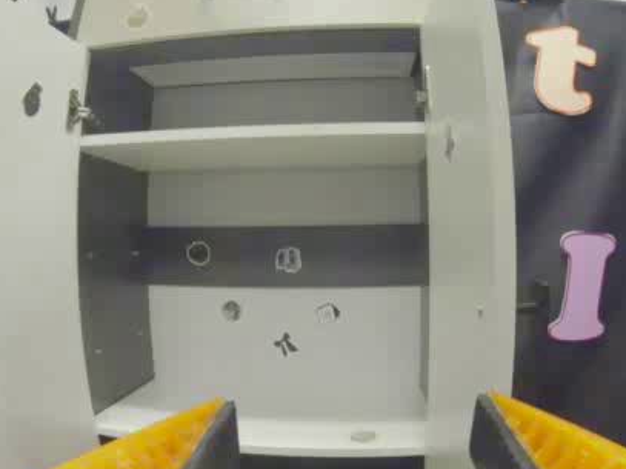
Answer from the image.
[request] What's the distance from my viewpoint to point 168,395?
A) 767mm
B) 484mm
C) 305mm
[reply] A
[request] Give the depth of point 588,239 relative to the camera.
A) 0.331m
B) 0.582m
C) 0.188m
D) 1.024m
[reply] D
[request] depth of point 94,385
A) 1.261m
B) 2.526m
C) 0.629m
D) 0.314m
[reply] C
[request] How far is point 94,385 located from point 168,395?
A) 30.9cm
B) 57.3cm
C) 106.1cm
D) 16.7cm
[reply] D
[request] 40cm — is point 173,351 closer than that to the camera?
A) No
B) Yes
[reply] A
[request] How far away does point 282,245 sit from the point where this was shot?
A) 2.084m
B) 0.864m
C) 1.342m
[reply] B
